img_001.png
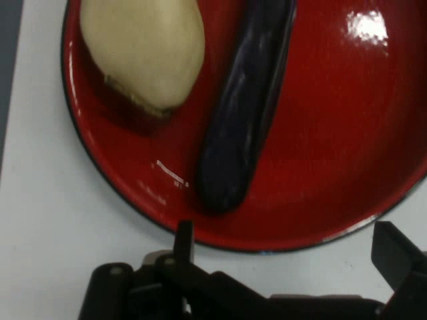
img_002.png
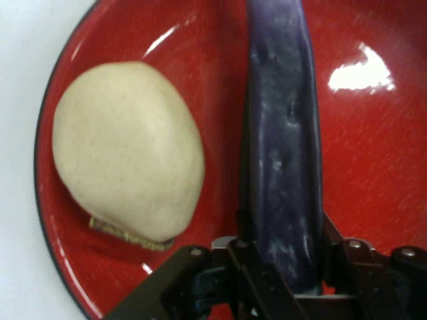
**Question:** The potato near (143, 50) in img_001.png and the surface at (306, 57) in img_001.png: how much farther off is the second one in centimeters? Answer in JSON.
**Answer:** {"answer_cm": 4.1}

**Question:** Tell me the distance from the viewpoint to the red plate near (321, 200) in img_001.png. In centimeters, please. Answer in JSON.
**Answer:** {"answer_cm": 26.4}

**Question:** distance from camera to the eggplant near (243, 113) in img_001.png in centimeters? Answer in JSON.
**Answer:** {"answer_cm": 24.2}

